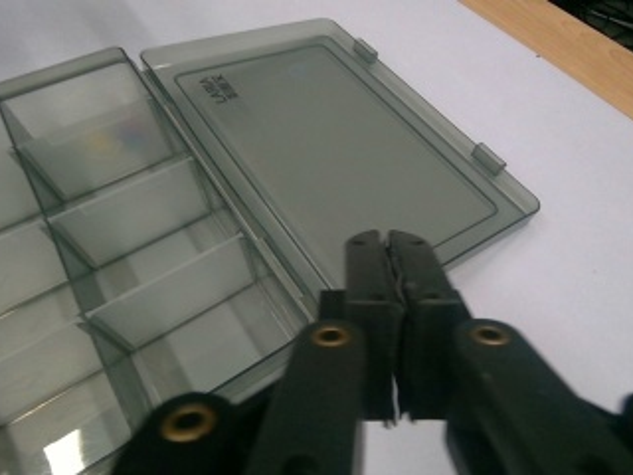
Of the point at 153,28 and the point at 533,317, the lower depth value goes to the point at 533,317.
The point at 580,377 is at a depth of 7 inches.
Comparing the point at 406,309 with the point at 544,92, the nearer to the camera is the point at 406,309.
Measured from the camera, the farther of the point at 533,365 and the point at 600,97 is the point at 600,97.
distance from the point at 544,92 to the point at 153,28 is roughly 11 inches
